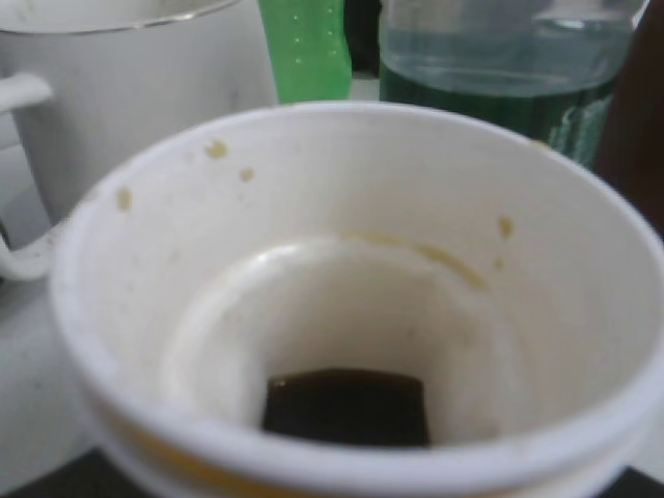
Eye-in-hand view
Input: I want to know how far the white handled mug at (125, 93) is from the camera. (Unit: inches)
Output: approx. 5.5 inches
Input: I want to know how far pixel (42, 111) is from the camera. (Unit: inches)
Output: approx. 5.6 inches
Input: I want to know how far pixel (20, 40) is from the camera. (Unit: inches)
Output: approx. 5.3 inches
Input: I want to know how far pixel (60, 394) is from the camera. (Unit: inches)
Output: approx. 5.5 inches
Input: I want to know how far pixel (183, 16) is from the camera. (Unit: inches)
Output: approx. 5.4 inches
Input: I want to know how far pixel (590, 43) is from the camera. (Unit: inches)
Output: approx. 4.2 inches
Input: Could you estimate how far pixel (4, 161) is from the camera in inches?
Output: approx. 10.0 inches
